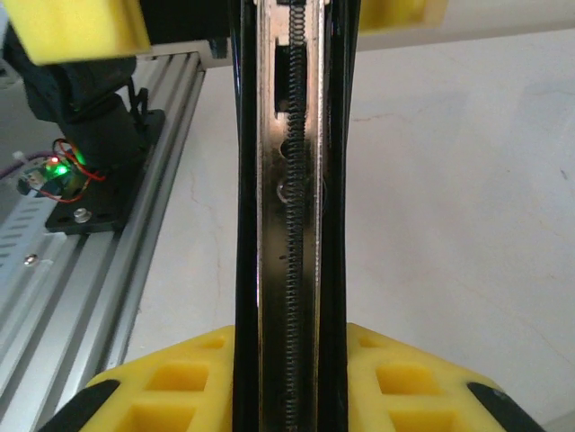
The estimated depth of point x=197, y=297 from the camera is 245 mm.
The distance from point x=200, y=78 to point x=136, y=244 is 325 mm.
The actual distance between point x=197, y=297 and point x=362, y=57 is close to 438 mm.
